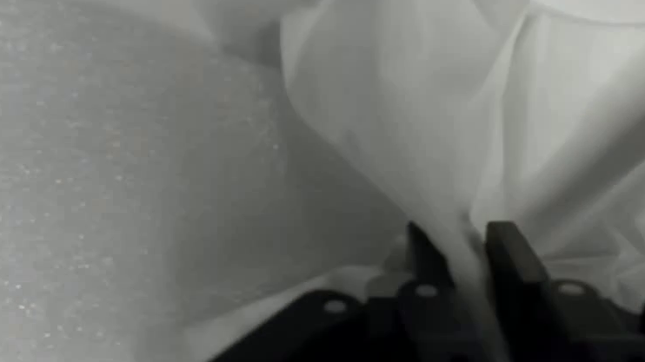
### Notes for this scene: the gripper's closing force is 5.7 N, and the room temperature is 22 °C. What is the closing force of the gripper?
The gripper's closing force is 5.7 N.

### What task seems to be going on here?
Gripping or handling soft white material

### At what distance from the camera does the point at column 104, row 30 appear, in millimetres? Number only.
169

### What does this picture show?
A close-up of a dark gripper with a thin, wrinkled white sheet-like material between its fingers, beside a plain grey speckled surface.

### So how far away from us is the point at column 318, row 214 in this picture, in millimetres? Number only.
178

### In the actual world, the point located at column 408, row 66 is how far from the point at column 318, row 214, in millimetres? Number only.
55

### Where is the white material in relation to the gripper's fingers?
Part of the white material is between the two dark gripper fingers.

